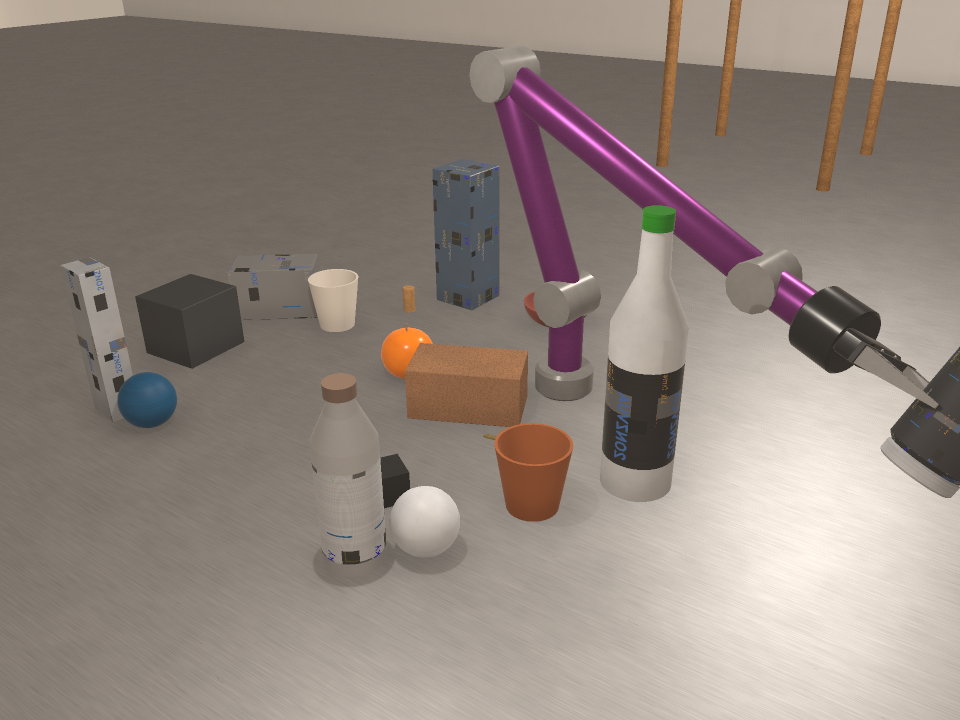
Give me the range from the camera to the ball at <147, 400>. I need it in mm.
1000 mm.
Give me the depth of the cup at <336, 299>. I need it in mm.
1241 mm.
The box at <274, 285> vs the surface at <637, 385>, which is nearer the lens?
The surface at <637, 385>.
